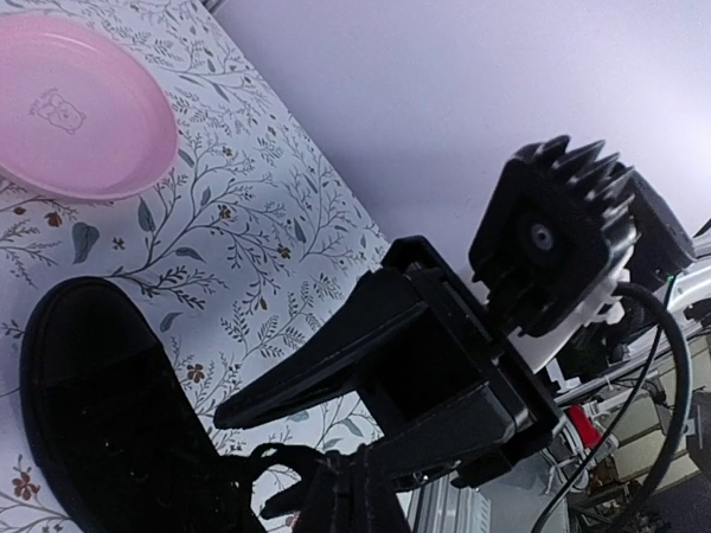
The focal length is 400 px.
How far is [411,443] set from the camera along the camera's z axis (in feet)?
0.365

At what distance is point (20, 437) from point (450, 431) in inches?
7.60

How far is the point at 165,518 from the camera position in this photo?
0.463ft

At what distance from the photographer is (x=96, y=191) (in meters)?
0.237

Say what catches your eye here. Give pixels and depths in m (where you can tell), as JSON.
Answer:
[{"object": "pink plate", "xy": [69, 108], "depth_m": 0.243}, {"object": "laces", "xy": [286, 454]}]

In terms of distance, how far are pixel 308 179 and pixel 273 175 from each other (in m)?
0.083

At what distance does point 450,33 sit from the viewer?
53.8cm

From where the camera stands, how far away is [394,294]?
0.141m

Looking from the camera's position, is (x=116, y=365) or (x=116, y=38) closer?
(x=116, y=365)

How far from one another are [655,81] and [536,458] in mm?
746

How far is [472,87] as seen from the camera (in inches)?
22.25

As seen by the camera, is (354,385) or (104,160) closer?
(354,385)

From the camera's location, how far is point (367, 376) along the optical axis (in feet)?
0.553

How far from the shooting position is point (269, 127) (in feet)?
1.696

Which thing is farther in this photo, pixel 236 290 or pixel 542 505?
pixel 542 505

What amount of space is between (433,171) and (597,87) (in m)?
0.308

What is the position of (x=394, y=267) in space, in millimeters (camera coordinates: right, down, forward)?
(14, 0, 148)

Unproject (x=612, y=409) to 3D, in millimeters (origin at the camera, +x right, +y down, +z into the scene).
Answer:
(884, 494, 1144)
